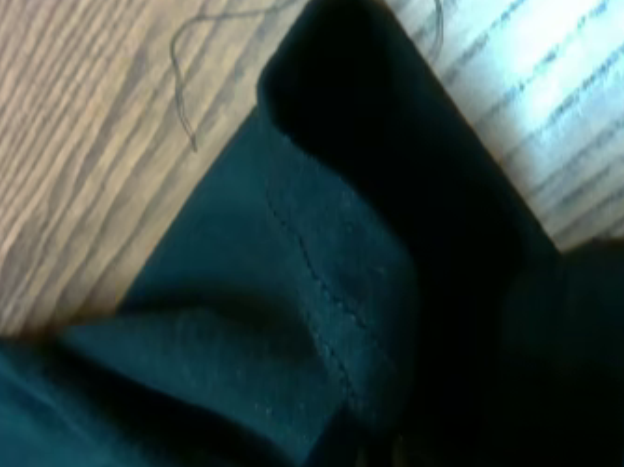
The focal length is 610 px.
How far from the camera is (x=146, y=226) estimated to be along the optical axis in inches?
7.61

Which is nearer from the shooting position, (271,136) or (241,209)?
(271,136)

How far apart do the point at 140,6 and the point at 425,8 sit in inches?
3.26

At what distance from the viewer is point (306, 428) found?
0.557 ft

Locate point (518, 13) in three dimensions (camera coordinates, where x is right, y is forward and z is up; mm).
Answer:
(41, 115, 44)

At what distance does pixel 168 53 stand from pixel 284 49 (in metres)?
0.041

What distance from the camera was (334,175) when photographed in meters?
0.138

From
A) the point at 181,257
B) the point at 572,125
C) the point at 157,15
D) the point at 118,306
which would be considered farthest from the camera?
the point at 118,306

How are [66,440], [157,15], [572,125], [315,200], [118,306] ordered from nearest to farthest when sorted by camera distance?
[572,125] → [315,200] → [157,15] → [118,306] → [66,440]

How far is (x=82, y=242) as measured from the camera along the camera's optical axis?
8.39 inches

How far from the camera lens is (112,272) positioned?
8.25 inches

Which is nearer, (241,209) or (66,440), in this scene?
(241,209)

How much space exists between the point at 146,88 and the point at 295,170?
0.196 feet

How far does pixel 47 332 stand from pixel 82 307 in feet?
0.093

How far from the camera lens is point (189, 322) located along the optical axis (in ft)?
0.618

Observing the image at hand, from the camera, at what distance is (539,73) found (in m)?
0.116

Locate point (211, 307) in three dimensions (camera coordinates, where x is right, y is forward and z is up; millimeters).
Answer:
(-29, 185, -22)

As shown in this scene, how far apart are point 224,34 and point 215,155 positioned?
0.107 feet

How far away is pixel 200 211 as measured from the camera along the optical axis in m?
0.176

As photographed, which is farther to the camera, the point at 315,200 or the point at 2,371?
the point at 2,371

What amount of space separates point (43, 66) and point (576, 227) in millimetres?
165

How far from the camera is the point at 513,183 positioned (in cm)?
12.6

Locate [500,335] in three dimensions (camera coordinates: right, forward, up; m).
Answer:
(0.044, 0.138, -0.024)
